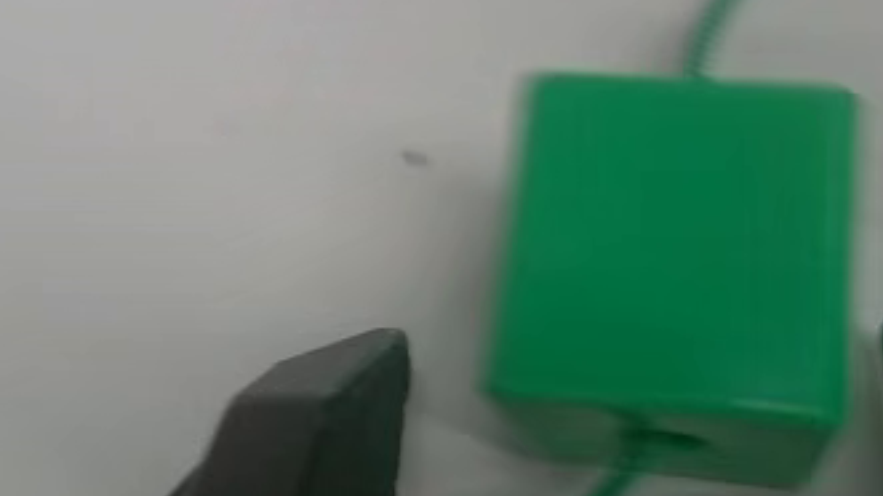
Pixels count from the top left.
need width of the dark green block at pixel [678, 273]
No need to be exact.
roughly 3 centimetres
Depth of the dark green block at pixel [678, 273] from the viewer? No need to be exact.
roughly 8 centimetres
